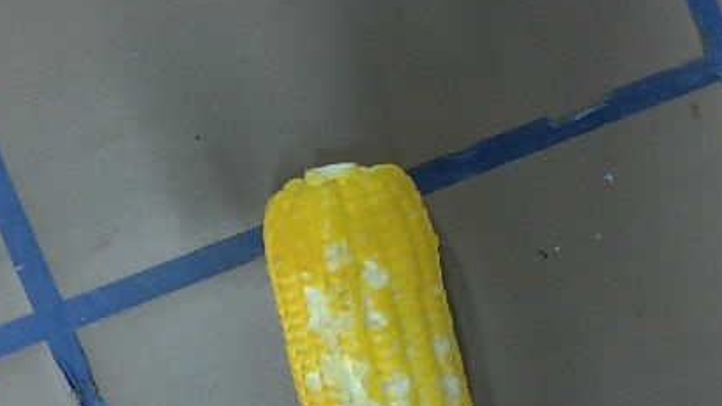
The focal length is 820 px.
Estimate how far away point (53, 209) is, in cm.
26.5
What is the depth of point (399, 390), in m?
0.23
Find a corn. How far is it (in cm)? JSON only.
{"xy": [375, 357], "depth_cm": 22.5}
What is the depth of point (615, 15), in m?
0.27
